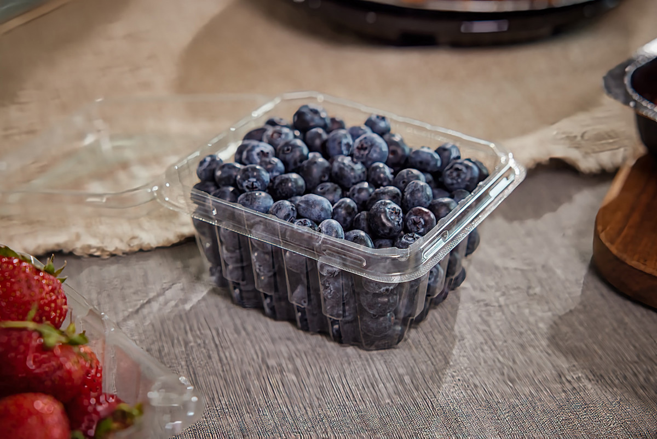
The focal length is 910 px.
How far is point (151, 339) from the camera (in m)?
0.41
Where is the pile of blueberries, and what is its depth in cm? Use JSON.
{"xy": [335, 207], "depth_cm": 38.9}
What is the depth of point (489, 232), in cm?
47.5
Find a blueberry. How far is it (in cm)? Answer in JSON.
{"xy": [460, 175], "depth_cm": 40.2}
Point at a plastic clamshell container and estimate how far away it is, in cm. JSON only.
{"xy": [329, 262], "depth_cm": 37.0}
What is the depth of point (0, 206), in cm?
48.3
